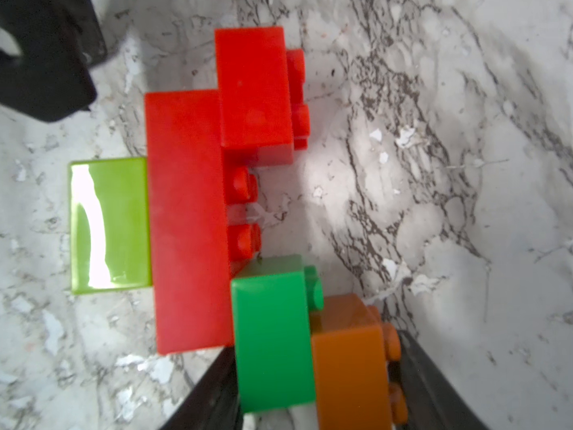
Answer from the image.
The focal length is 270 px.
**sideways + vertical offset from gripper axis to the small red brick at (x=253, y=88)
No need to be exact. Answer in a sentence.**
Aligning the claw with the small red brick at (x=253, y=88) in the gripper's own frame takes 2 centimetres to the left and 8 centimetres up.

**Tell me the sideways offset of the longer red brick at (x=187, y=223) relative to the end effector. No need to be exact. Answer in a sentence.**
The left/right displacement of the longer red brick at (x=187, y=223) relative to the tool tip is 3 centimetres to the left.

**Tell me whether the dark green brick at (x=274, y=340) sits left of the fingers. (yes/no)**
yes

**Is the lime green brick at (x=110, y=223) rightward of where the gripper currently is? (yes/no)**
no

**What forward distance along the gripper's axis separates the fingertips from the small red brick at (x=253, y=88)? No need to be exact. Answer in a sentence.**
The forward distance from the fingertips along the gripper's pointing direction to the small red brick at (x=253, y=88) is 2 centimetres.

